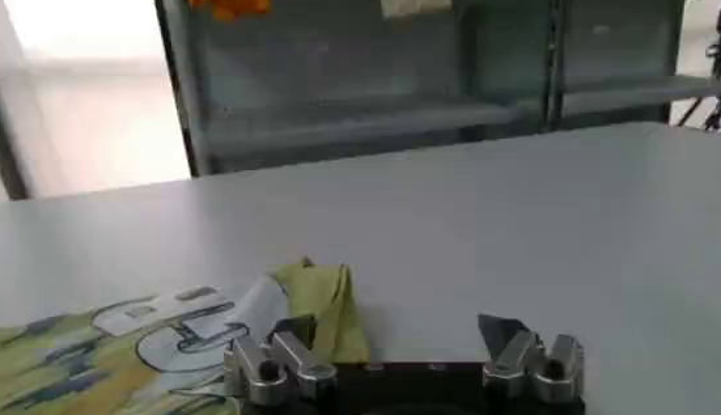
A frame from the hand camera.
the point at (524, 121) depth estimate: 1.3 m
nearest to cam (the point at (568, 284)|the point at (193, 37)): the point at (568, 284)
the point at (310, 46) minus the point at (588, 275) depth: 1.1 m
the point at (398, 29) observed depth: 1.5 m
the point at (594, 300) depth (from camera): 0.3 m
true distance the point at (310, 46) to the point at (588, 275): 1.3 m
